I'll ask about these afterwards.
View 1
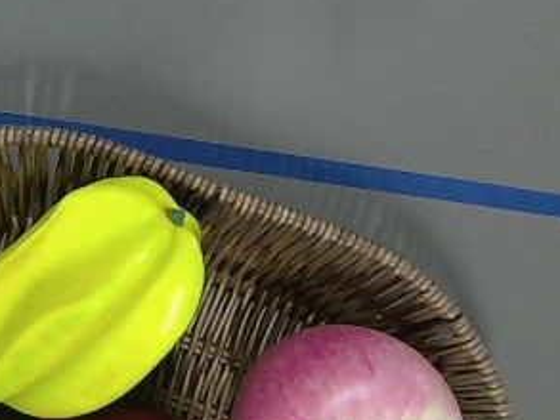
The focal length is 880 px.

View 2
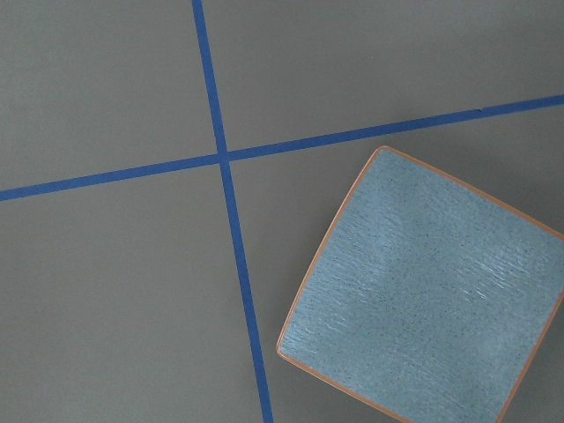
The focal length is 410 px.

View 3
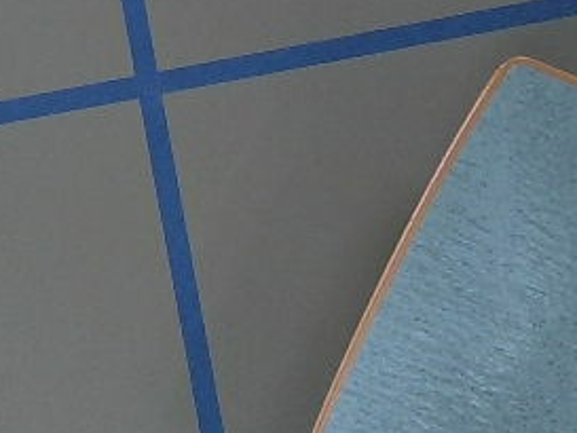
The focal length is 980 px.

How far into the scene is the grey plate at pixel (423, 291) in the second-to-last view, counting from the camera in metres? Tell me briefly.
0.371 meters or so.
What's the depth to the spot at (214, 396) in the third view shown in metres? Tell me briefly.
Approximately 0.435 meters.
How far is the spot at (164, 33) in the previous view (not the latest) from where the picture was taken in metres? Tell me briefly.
Close to 0.425 meters.
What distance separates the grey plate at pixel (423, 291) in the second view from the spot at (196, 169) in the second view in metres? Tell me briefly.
I get 0.252 meters.
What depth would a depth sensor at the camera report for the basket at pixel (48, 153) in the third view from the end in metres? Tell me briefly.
Roughly 0.318 meters.
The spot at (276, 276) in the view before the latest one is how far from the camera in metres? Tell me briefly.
Maybe 0.423 meters.
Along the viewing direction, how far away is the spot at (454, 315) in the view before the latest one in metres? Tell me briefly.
It's about 0.369 meters away.
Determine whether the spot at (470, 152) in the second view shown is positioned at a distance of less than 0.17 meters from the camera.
No
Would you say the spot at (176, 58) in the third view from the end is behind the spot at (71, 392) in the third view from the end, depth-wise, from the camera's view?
Yes
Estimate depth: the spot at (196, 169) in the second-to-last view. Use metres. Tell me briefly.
Maybe 0.424 meters.
